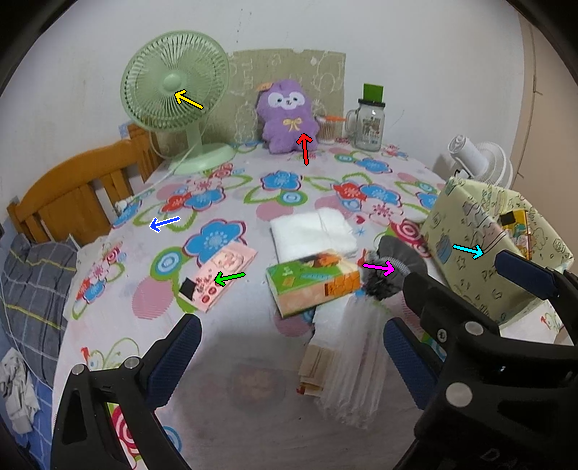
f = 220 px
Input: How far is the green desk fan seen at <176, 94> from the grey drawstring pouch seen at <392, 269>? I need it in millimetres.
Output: 428 millimetres.
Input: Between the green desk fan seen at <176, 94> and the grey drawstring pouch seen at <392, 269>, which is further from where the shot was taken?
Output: The green desk fan.
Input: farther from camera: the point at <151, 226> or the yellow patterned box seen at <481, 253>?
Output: The point at <151, 226>.
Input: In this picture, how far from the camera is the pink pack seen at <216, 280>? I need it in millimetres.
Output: 212 millimetres.
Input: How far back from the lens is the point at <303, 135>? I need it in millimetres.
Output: 470 millimetres.
